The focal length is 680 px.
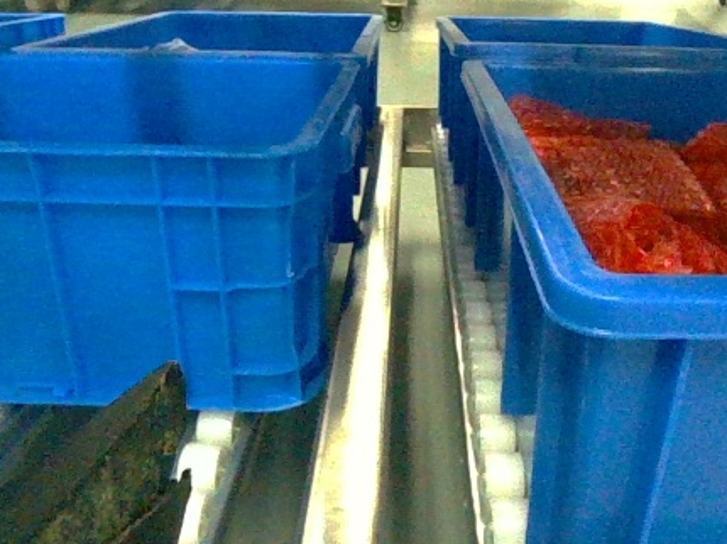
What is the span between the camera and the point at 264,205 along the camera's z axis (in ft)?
1.138

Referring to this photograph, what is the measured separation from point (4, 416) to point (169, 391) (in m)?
0.393

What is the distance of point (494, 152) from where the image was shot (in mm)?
371

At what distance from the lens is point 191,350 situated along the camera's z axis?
1.285 ft

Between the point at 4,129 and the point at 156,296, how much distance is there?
1.414 ft

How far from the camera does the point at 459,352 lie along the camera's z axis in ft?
1.680

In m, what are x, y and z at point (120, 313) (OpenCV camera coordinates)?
(-0.134, 0.023, 0.383)

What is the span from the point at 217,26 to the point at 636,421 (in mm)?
982

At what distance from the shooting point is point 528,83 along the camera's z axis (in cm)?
64.5

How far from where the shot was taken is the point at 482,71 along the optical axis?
22.87 inches

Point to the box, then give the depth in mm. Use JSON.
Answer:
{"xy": [78, 223], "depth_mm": 359}

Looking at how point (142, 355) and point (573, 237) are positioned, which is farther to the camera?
point (142, 355)

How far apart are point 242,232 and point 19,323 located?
14.4 cm

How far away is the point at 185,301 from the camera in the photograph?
14.83 inches

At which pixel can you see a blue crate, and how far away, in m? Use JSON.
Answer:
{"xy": [685, 325], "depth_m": 0.204}

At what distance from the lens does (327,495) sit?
1.194ft

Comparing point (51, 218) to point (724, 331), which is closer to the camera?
point (724, 331)

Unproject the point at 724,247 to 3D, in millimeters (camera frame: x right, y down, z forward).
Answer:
(262, -18, 480)
